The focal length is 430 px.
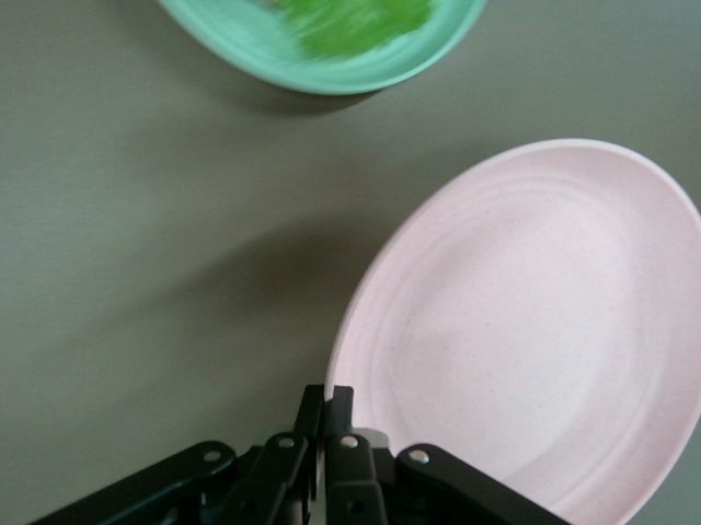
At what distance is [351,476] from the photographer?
0.103 meters

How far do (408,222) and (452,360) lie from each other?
0.221ft

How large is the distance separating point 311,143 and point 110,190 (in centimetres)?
10.8

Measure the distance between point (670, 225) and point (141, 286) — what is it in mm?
251

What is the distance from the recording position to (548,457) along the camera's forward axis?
0.211 m

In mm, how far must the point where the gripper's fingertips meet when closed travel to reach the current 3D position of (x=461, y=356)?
65

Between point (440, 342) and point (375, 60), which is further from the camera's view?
point (375, 60)

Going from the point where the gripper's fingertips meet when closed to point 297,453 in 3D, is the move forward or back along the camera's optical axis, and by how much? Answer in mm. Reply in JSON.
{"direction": "back", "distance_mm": 50}

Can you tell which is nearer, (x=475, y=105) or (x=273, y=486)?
(x=273, y=486)

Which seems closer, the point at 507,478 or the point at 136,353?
the point at 507,478

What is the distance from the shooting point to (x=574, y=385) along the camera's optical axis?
0.681ft

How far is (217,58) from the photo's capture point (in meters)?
0.217

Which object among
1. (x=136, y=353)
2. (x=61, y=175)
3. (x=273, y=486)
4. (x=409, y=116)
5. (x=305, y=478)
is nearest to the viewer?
(x=273, y=486)

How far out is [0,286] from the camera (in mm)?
202

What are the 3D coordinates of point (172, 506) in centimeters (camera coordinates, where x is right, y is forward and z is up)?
(-4.2, 9.8, -5.6)

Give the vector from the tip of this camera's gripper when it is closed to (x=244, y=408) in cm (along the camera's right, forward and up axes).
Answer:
(-5.6, 9.1, -2.3)

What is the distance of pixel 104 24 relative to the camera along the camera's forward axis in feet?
0.649

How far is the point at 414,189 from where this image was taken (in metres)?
0.270

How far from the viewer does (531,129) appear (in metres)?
0.293

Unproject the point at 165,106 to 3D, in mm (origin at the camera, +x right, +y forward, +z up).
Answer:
(-95, 213, 81)

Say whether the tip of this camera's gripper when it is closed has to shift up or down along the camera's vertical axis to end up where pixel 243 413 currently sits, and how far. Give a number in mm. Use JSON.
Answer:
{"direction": "down", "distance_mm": 27}

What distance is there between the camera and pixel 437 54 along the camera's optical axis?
23.9 cm

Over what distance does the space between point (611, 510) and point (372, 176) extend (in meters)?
0.213

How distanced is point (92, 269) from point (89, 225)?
0.073 ft

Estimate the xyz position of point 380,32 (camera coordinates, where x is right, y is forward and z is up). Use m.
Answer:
(0.015, 0.230, 0.128)

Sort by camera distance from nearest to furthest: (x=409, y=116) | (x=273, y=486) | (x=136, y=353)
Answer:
(x=273, y=486)
(x=136, y=353)
(x=409, y=116)

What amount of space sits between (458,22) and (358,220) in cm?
12.8
